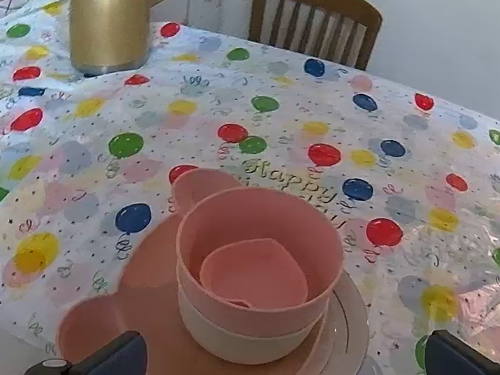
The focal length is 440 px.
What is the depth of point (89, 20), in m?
0.589
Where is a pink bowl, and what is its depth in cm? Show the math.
Position in the image: (231, 215)
Opposite edges: (177, 262), (343, 262)
Size in pixels = 343 - 177 = 166 px
Actual size ≈ 11.2 cm
Distance = focal length * actual size / size in pixels = 440 * 11.2 / 166 = 29.7 cm
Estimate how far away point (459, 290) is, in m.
0.459
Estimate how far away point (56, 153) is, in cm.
47.2
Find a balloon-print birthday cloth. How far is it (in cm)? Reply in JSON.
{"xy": [11, 175], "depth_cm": 44.2}
